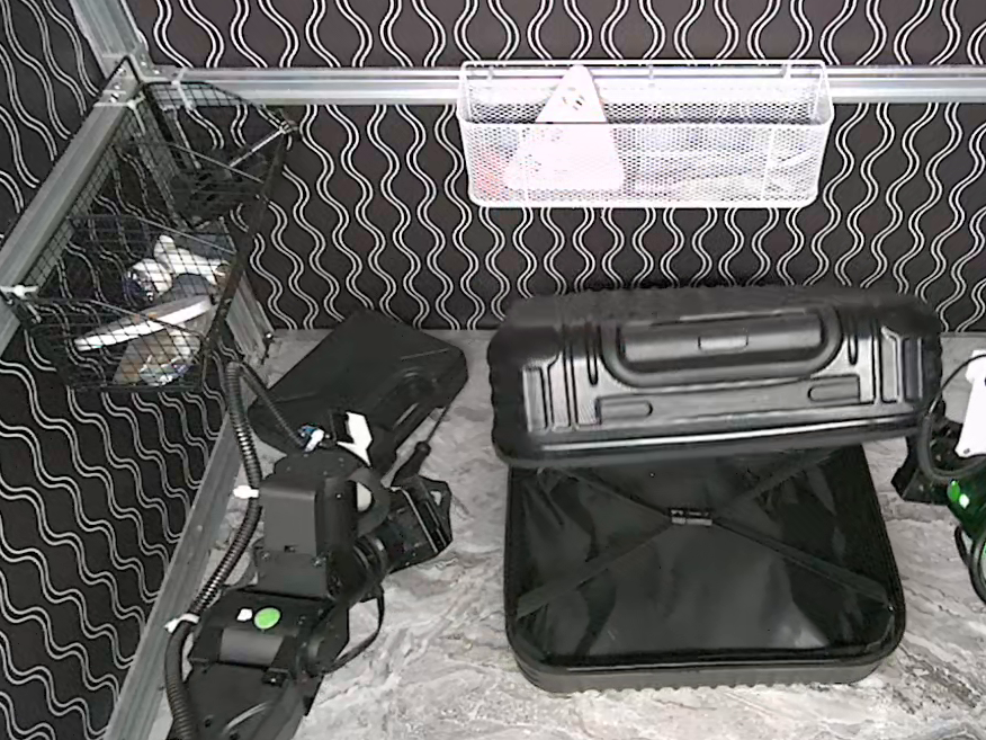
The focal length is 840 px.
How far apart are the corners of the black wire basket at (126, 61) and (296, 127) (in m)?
0.190
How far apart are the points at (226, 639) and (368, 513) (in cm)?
15.4
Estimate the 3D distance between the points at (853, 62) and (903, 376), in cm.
46.1
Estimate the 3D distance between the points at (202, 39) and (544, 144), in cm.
39.8
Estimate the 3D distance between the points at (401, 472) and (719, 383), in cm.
51.7
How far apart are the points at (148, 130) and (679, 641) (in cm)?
81.6
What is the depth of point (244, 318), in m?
1.216
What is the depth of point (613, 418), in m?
0.692
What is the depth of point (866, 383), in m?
0.693
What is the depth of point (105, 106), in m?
0.901
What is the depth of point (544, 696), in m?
0.889
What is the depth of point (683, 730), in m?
0.874
